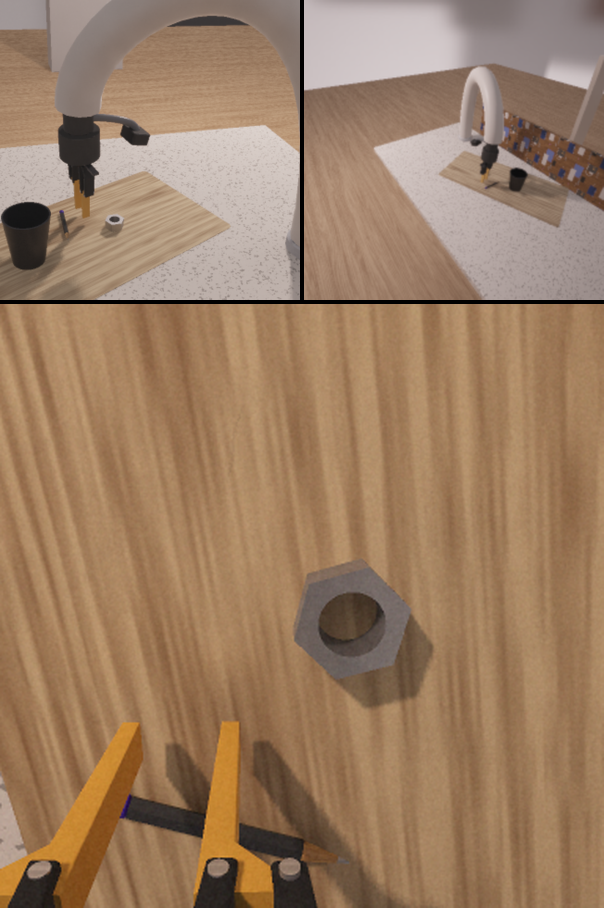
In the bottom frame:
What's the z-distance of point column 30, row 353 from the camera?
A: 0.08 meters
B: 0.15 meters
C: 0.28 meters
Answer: B: 0.15 meters
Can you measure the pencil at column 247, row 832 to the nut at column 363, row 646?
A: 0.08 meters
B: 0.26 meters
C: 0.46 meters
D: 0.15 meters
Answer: A: 0.08 meters
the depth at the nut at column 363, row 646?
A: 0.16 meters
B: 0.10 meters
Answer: A: 0.16 meters
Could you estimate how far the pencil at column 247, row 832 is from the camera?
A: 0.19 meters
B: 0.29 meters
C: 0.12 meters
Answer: A: 0.19 meters
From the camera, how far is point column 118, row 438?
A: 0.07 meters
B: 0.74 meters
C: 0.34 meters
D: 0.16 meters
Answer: D: 0.16 meters
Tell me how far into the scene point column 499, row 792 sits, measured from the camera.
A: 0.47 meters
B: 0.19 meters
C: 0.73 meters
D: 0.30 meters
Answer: B: 0.19 meters
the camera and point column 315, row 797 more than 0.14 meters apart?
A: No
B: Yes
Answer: B: Yes
